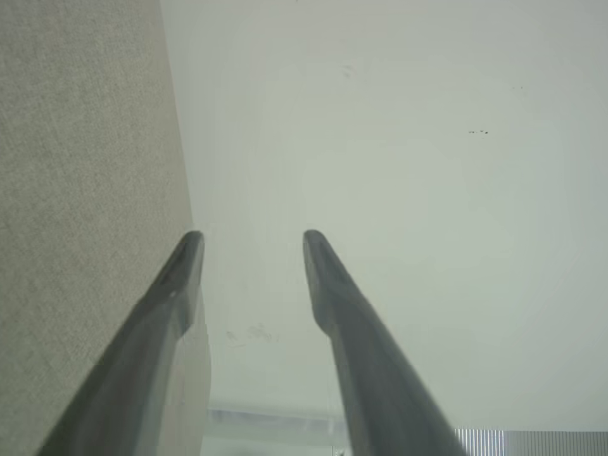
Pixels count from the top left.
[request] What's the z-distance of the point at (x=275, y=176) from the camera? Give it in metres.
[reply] 0.638 metres.
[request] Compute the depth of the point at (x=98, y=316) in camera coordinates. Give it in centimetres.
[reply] 19.9 centimetres.
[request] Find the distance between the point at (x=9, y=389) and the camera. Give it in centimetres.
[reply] 13.1 centimetres.
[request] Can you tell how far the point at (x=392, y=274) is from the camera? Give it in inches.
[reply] 32.5 inches.
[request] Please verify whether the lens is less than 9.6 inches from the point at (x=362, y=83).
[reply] No.
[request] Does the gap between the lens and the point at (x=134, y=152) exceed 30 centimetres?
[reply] No.
